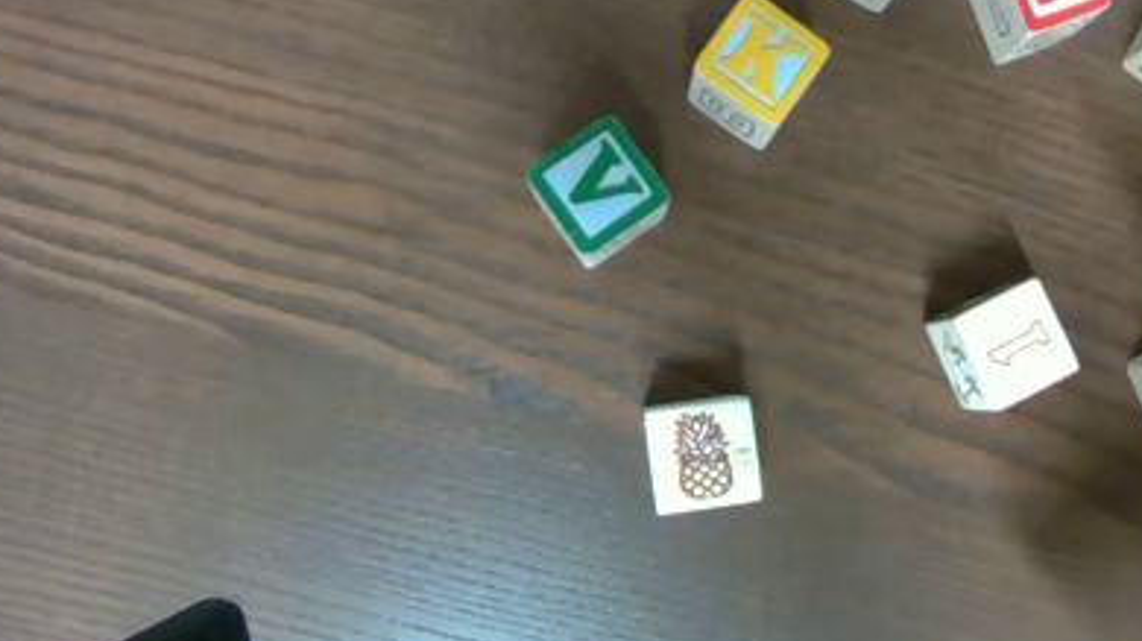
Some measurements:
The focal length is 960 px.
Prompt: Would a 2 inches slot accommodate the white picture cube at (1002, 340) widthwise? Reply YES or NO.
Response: YES

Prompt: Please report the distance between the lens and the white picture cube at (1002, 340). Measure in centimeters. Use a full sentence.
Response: The z-distance from the camera to the white picture cube at (1002, 340) is 27.8 centimeters.

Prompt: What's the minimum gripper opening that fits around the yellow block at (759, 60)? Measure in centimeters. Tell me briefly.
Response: Width-wise, the yellow block at (759, 60) comes in at 3.0 centimeters.

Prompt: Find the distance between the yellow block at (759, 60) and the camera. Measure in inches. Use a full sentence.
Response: Along the camera's viewing axis, the yellow block at (759, 60) is 10.8 inches out.

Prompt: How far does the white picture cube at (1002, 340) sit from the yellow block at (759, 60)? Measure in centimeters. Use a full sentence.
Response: Taking depth into account, the yellow block at (759, 60) and the white picture cube at (1002, 340) are 10.8 centimeters apart.

